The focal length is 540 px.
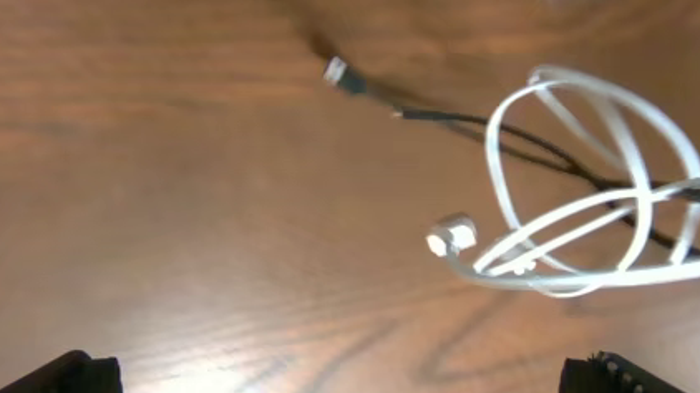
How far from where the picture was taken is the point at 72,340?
1.110 ft

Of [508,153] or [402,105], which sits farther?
[508,153]

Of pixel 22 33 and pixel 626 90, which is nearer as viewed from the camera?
pixel 22 33

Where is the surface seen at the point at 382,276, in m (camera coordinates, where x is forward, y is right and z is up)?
(0.400, 0.024, -0.059)

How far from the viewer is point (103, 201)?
0.345 meters

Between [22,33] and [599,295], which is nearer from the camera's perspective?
[22,33]

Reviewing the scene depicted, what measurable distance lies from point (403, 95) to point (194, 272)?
0.198 metres

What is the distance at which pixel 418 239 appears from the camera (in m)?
0.409

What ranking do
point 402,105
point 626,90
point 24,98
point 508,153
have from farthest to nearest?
point 626,90 → point 508,153 → point 402,105 → point 24,98

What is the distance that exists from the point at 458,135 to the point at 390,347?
170mm

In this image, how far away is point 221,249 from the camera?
1.203 feet

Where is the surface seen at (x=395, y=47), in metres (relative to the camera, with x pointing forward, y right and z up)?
(0.405, 0.034, 0.112)

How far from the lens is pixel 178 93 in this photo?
0.359 meters

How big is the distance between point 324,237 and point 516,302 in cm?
16.8

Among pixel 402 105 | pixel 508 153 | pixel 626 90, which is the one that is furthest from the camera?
pixel 626 90

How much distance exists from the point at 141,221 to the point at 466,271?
241 millimetres

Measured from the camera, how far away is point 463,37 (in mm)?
423

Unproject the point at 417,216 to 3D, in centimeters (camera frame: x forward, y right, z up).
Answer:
(40.9, 5.0, -1.5)

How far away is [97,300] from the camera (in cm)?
34.3

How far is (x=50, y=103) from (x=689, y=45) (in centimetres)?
52.7

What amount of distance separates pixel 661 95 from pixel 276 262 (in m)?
0.370

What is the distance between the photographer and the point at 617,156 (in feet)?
1.519

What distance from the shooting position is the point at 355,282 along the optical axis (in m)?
0.394
